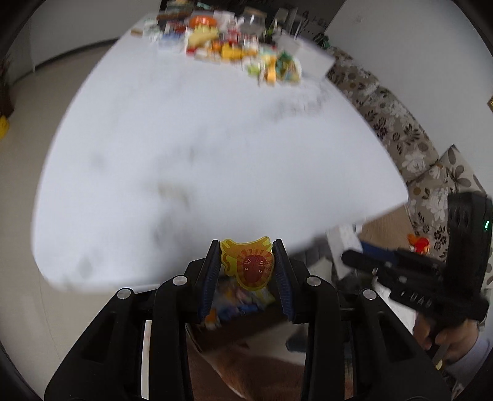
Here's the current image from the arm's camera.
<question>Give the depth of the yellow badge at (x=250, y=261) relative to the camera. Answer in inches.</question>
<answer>about 4.0 inches</answer>
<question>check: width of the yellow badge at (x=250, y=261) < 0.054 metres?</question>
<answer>yes</answer>
